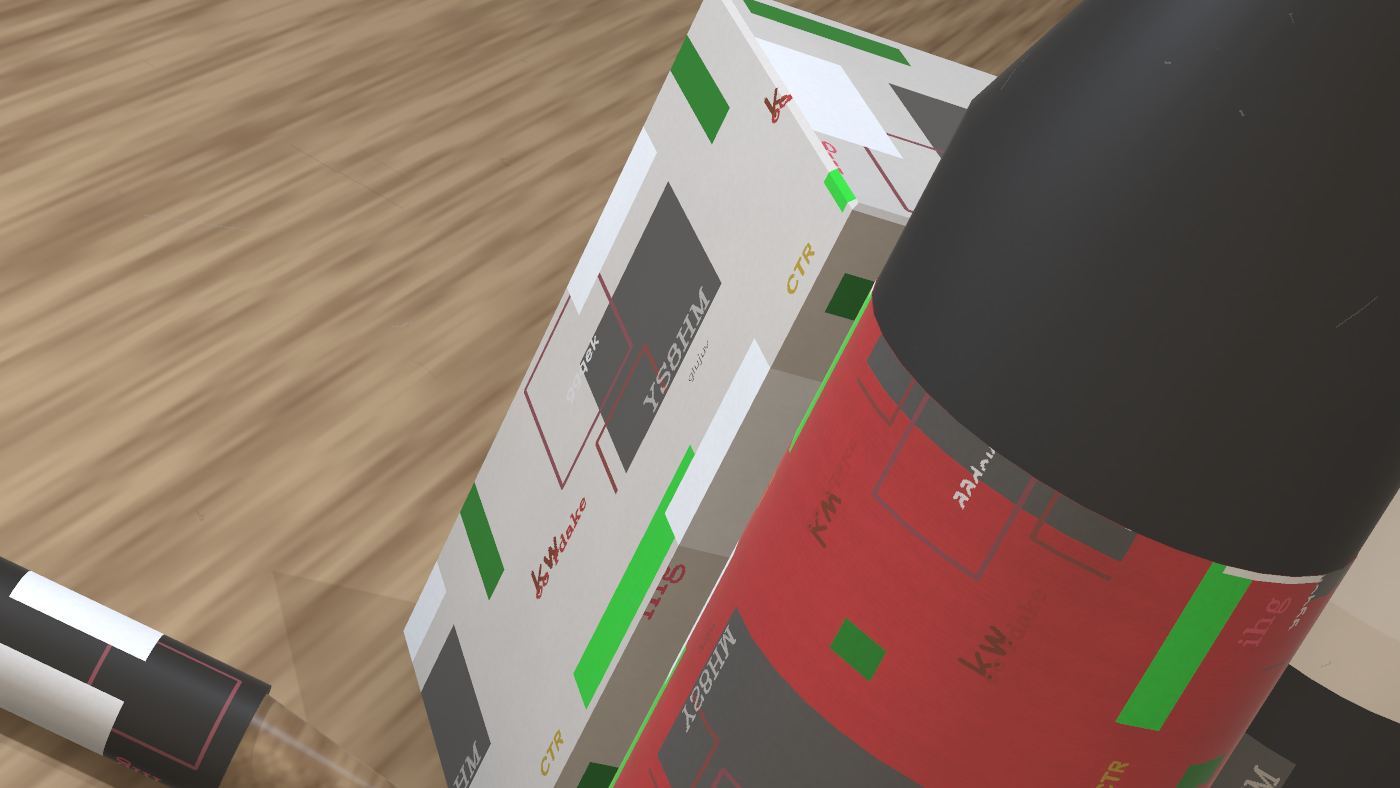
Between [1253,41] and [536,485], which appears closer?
[1253,41]

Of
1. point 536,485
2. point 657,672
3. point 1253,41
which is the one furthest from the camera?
point 536,485

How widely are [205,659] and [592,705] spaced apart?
0.052 meters

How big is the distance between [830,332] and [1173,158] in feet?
0.247

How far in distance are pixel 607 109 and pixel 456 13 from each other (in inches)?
1.77

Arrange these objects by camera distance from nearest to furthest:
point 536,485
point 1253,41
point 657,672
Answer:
point 1253,41, point 657,672, point 536,485

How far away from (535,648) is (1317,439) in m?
0.137

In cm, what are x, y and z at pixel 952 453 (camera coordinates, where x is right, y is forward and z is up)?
(2.6, 29.3, -0.6)

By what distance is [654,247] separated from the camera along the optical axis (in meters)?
0.386

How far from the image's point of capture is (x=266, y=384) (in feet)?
1.591

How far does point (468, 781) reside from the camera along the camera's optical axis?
15.71 inches

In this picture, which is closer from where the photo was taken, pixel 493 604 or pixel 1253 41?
pixel 1253 41

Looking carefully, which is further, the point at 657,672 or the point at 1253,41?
the point at 657,672

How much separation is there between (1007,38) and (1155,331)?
0.605 metres

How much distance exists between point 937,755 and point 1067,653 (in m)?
0.018

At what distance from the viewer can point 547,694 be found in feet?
1.254

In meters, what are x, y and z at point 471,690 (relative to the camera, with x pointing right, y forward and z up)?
(-0.032, 0.406, -0.042)

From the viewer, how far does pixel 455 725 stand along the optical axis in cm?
40.8

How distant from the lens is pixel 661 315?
37.9cm

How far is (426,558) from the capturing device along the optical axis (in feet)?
1.504

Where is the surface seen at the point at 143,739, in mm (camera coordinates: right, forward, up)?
(-72, 370, -45)

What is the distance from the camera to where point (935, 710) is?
0.299m

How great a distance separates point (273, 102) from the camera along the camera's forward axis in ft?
1.931
